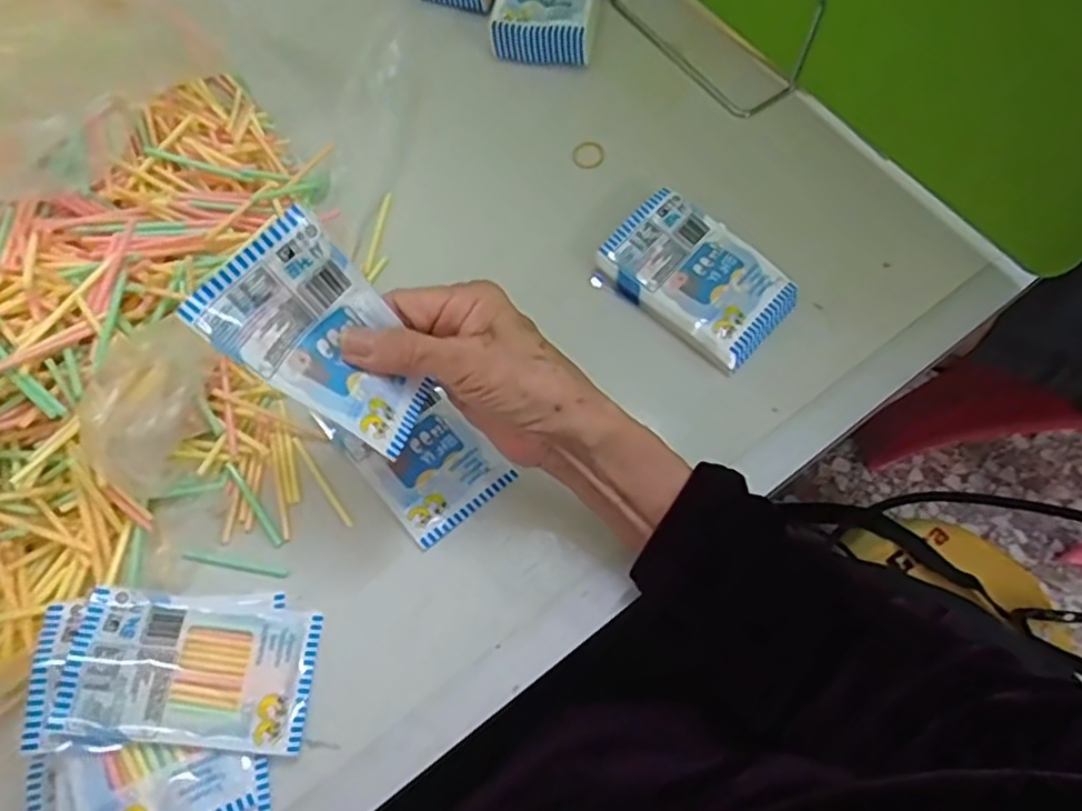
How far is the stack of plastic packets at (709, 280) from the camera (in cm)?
45.6
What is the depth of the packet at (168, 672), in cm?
34.6
